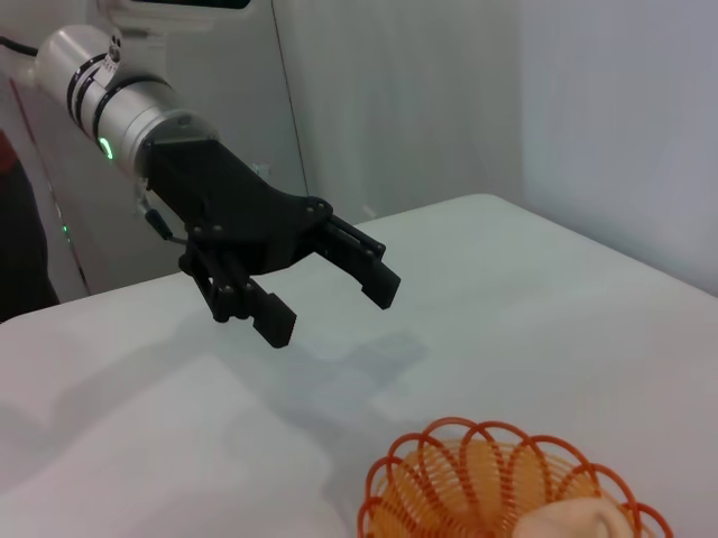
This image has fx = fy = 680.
Q1. How far off is pixel 208,502 from whoever took this picture? Give it in inches. A rough figure will do. Return JSON.
A1. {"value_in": 17}

Q2. Looking at this photo, is pixel 638,94 farther from the camera than pixel 139,239? Return JSON.
A2. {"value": false}

Q3. In this picture, how far from the camera is pixel 224,157? Give it in inches. A rough figure will do. Return JSON.
A3. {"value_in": 16}

Q4. how far away is pixel 627,235 from pixel 29,335
Give it in inches. A rough figure will do. Return JSON.
A4. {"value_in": 24}

Q5. Pixel 627,235 is how far from the camera? Give it in inches. A rough figure will do. Return JSON.
A5. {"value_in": 29}

